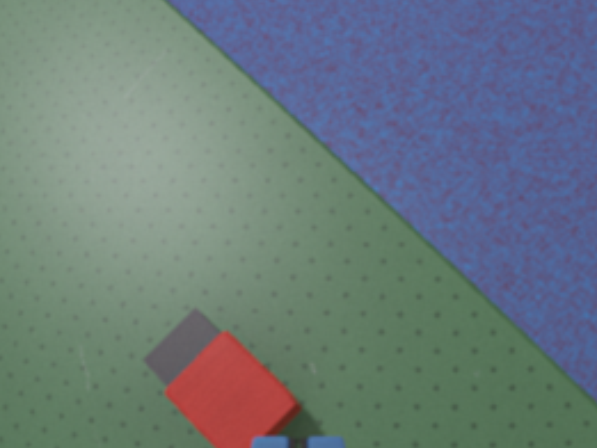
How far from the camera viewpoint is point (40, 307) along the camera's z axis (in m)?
0.23

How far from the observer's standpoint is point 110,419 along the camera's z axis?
21.1cm

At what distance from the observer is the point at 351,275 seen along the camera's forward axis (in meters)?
0.22

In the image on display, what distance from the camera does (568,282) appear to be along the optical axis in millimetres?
923

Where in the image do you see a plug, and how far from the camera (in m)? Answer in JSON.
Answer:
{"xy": [220, 387], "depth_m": 0.194}

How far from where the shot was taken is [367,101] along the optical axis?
3.561 feet

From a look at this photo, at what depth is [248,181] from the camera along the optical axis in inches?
9.25

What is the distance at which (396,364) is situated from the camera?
0.20 m
